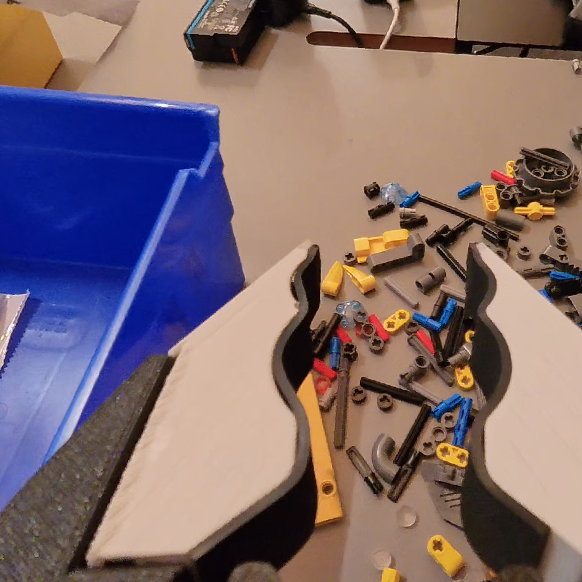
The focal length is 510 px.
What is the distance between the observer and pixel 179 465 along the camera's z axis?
0.255 ft

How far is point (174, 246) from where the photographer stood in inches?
7.40

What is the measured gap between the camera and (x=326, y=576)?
0.654 feet

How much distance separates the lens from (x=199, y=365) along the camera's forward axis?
98mm

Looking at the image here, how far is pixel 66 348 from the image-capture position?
282 millimetres

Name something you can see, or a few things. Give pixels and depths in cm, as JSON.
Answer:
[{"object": "grey table", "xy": [299, 159], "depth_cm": 33.9}, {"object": "blue bin", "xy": [4, 173], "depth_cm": 26.9}]

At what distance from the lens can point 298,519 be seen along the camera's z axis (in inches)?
2.84

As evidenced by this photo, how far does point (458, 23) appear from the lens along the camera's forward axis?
0.404 meters

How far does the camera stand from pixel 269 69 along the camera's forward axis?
400mm

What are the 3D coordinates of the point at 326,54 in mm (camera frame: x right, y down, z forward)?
(32, -182, 401)
